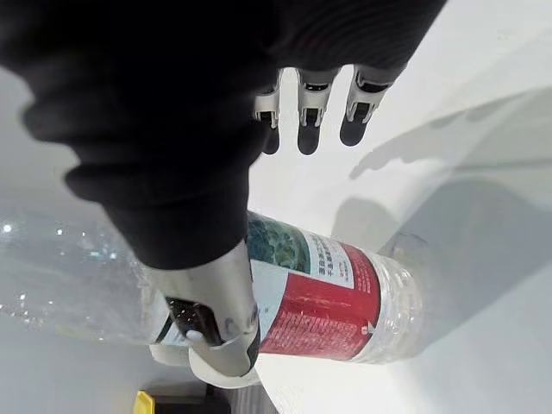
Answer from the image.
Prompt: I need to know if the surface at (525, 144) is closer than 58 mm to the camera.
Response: No

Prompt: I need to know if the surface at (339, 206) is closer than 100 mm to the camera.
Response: No

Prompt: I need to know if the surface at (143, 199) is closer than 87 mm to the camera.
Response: Yes

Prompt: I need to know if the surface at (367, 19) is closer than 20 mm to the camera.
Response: No

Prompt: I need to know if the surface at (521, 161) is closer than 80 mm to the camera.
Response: No

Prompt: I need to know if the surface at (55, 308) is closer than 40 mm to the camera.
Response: No

